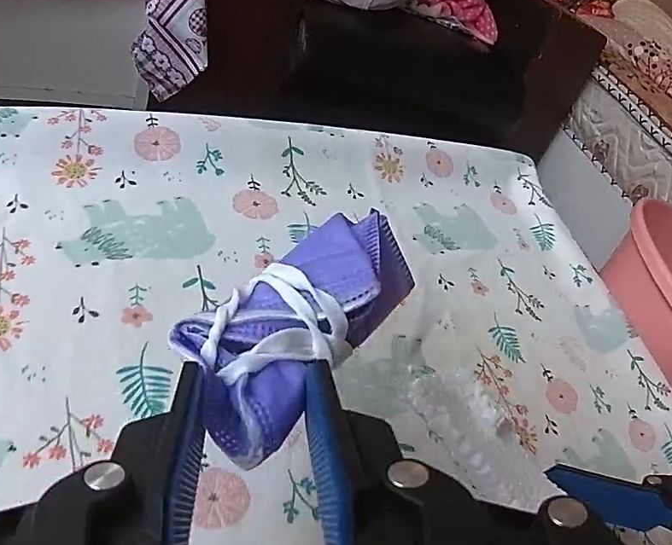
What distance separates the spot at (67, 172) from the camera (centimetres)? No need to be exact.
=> 22
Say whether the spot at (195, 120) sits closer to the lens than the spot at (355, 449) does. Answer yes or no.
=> no
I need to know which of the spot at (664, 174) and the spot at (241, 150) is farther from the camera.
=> spot at (664, 174)
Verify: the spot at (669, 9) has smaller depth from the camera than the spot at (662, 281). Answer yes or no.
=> no
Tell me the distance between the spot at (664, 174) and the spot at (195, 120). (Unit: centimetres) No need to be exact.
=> 107
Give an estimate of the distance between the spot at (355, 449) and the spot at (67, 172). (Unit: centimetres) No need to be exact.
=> 20
